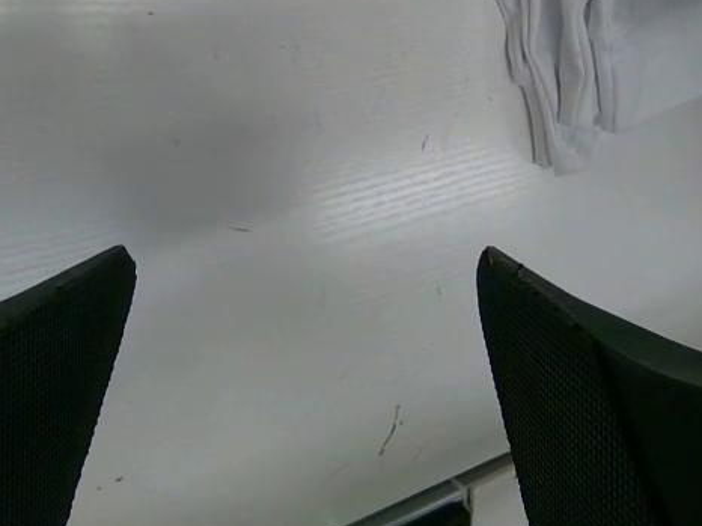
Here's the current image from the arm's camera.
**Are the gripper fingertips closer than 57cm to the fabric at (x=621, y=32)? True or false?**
true

